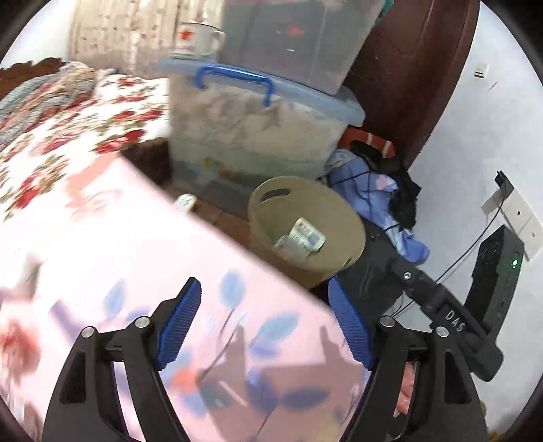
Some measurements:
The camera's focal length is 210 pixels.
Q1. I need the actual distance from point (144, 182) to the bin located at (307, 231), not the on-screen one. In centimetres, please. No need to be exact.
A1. 35

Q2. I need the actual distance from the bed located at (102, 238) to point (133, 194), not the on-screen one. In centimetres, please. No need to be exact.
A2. 9

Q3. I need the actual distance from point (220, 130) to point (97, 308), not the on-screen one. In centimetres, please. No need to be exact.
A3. 39

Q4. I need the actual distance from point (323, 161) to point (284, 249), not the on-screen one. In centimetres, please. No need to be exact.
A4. 21

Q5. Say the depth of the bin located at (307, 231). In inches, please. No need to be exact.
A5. 18

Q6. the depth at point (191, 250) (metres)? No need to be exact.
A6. 0.24

